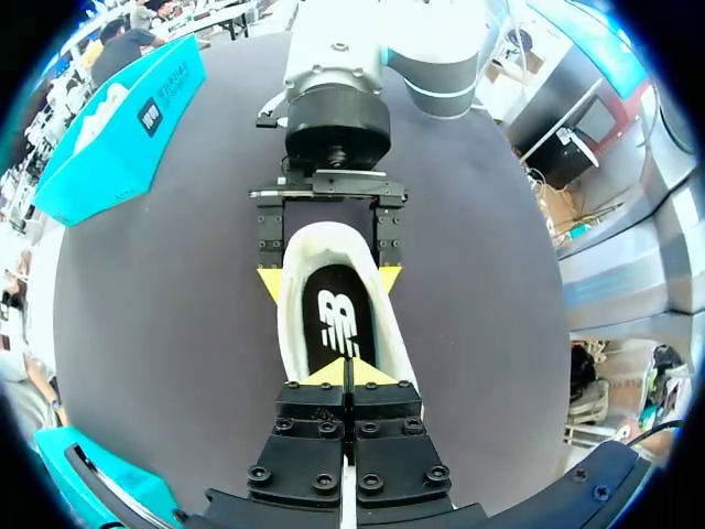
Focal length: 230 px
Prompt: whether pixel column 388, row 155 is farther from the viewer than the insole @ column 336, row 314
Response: yes

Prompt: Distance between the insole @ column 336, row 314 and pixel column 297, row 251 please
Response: 6.4 centimetres

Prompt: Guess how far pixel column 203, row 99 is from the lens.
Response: 29.6 centimetres

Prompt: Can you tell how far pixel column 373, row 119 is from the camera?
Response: 11.2 centimetres

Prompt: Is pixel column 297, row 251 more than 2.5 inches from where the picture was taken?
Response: yes

